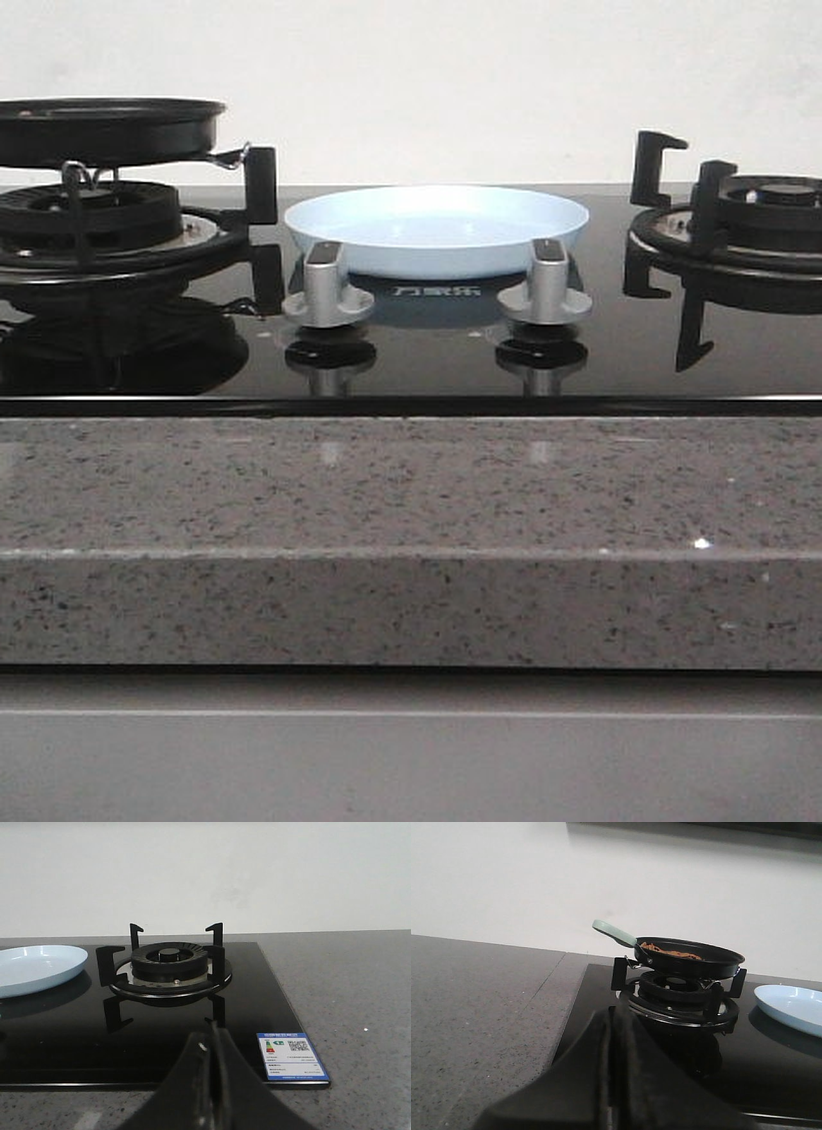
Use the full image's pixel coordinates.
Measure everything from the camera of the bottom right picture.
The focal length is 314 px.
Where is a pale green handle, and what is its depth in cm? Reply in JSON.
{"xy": [614, 932], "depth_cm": 38.4}
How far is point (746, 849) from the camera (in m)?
0.69
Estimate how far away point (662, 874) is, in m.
0.70
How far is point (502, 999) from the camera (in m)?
0.44
